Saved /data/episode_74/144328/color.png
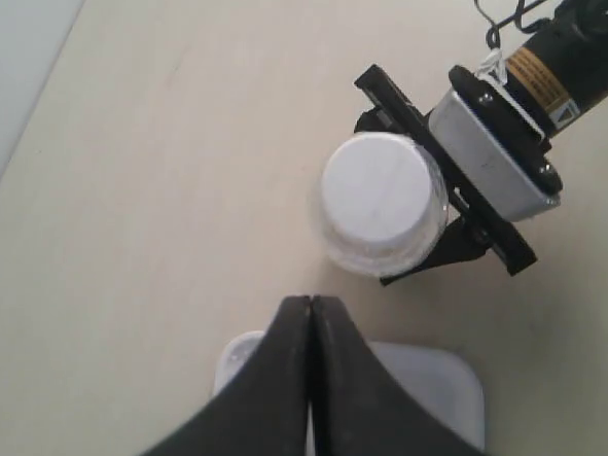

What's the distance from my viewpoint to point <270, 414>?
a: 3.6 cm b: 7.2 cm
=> b: 7.2 cm
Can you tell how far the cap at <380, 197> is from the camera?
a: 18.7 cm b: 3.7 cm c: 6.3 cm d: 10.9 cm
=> a: 18.7 cm
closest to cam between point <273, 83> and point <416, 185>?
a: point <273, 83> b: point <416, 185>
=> b: point <416, 185>
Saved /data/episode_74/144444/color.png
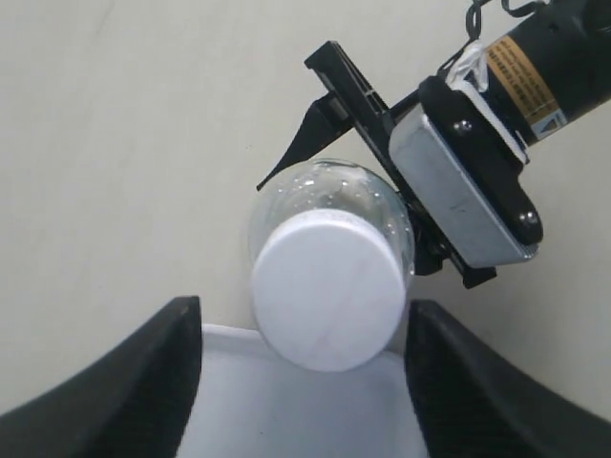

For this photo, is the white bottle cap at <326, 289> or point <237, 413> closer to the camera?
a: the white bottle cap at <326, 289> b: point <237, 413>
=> a: the white bottle cap at <326, 289>
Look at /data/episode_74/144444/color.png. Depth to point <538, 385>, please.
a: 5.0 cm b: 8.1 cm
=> b: 8.1 cm
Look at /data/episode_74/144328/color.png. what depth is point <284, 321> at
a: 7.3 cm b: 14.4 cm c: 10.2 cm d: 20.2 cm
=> c: 10.2 cm
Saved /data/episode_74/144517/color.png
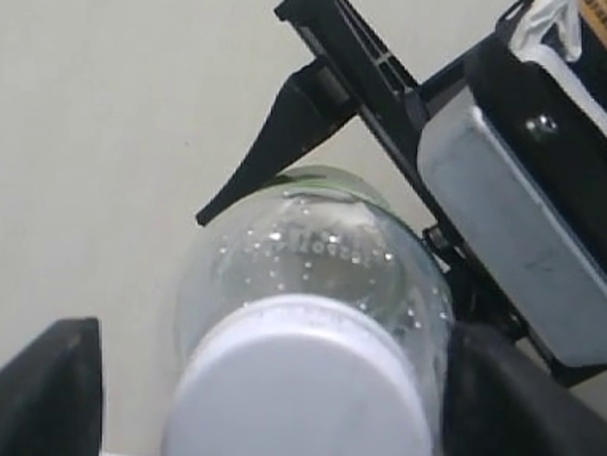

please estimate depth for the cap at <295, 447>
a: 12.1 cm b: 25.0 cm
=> a: 12.1 cm
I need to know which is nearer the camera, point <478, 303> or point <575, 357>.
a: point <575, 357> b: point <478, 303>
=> a: point <575, 357>
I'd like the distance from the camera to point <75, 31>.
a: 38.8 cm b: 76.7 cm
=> a: 38.8 cm
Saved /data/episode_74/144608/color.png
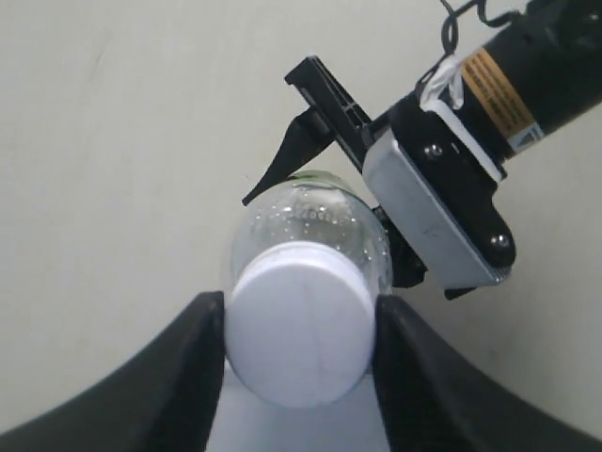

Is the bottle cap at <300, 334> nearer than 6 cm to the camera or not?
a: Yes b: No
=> b: No
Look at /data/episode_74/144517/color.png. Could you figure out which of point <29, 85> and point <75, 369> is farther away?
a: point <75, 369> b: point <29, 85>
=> b: point <29, 85>
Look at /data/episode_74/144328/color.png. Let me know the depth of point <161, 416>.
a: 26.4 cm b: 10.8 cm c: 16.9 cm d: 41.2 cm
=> d: 41.2 cm
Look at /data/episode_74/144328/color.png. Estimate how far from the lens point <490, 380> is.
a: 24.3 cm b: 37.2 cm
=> b: 37.2 cm
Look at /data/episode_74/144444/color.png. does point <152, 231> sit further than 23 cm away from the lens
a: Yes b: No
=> a: Yes
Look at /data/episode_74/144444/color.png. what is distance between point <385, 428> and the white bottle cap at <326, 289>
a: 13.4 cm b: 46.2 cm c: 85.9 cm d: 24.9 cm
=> d: 24.9 cm
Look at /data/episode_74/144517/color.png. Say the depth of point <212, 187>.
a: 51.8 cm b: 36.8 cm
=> b: 36.8 cm
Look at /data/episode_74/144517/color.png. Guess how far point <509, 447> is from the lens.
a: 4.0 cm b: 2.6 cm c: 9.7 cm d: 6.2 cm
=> c: 9.7 cm
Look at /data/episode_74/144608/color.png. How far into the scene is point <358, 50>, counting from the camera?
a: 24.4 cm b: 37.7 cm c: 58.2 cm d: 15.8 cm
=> b: 37.7 cm
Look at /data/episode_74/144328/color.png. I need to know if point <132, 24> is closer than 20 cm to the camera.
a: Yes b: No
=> b: No
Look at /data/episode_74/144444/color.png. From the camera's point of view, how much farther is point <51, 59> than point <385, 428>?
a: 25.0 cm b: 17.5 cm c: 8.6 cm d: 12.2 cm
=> c: 8.6 cm
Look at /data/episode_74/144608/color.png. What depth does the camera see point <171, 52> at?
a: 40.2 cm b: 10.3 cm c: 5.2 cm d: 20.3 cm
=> a: 40.2 cm
